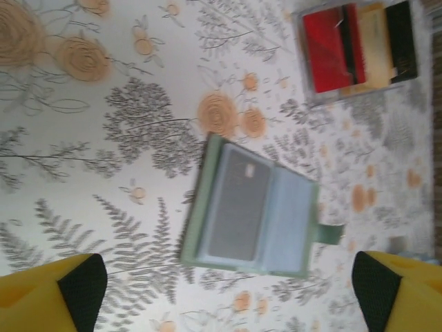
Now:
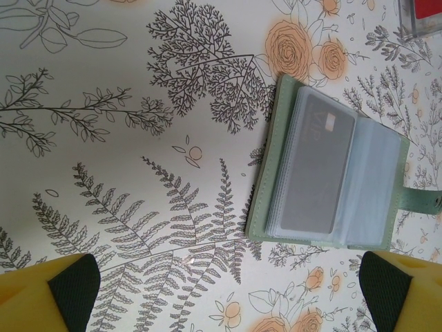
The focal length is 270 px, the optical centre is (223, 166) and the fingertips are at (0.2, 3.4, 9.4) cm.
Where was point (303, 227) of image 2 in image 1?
[229, 255]
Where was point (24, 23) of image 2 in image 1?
[10, 95]
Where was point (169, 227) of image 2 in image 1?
[113, 253]
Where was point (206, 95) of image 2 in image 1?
[150, 148]
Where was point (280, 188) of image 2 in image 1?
[209, 223]
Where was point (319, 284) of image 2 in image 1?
[247, 307]
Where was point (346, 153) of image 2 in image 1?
[263, 195]
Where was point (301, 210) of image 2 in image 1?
[226, 241]
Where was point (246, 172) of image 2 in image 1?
[180, 209]
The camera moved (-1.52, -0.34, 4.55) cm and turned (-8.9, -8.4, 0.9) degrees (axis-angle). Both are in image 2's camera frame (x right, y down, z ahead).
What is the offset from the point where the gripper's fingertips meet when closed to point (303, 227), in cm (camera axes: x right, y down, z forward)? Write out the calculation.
In image 1: (229, 255)
Lens distortion: small
With the camera's turn undone = (229, 255) rotated by (8.9, 8.4, -0.9) degrees = (269, 211)
Shift in x = 269 - 303 = -34 px
Pixels from centre = 269 - 223 = 46 px
Depth = (focal length * move right - pixels from centre * move ahead) / shift = (270 * (-1.52) - 46 * 4.55) / (-34) = (-410.4 - 209.3) / (-34) = -619.7 / (-34) = 18.2 cm
Right of the camera = (x - centre x) * depth / focal length = (303 - 223) * 18.2 / 270 = 5.4 cm
Down from the camera = (y - centre y) * depth / focal length = (227 - 166) * 18.2 / 270 = 4.1 cm
From the fingertips = (right, down, depth) - fingertips = (5.4, 4.1, 18.2) - (0.2, 3.4, 9.4) = (5.2, 0.7, 8.8) cm
Between the fingers? no
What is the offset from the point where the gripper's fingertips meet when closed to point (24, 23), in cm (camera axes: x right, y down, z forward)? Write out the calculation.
In image 1: (10, 95)
Lens distortion: small
With the camera's turn undone = (10, 95) rotated by (8.9, 8.4, -0.9) degrees = (58, 60)
Shift in y = 60 - 23 = 37 px
Pixels from centre = 60 - 166 = -106 px
Depth = (focal length * move down - pixels from centre * move ahead) / shift = (270 * (-0.34) - (-106) * 4.55) / 37 = (-91.8 - (-482.3)) / 37 = 390.5 / 37 = 10.6 cm
Right of the camera = (x - centre x) * depth / focal length = (24 - 223) * 10.6 / 270 = -7.8 cm
Down from the camera = (y - centre y) * depth / focal length = (23 - 166) * 10.6 / 270 = -5.6 cm
From the fingertips = (right, down, depth) - fingertips = (-7.8, -5.6, 10.6) - (0.2, 3.4, 9.4) = (-8.0, -9.0, 1.2) cm
Between the fingers? no
